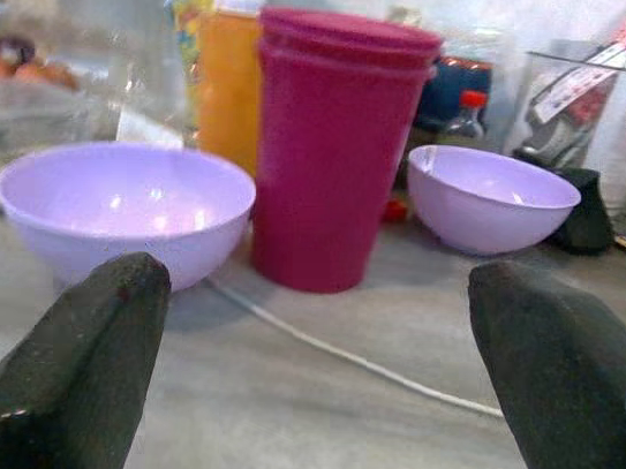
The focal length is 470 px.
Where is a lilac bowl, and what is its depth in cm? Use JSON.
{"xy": [83, 205], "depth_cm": 30.5}
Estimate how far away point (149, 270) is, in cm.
8.8
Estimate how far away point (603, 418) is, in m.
0.06
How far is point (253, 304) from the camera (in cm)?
29.2
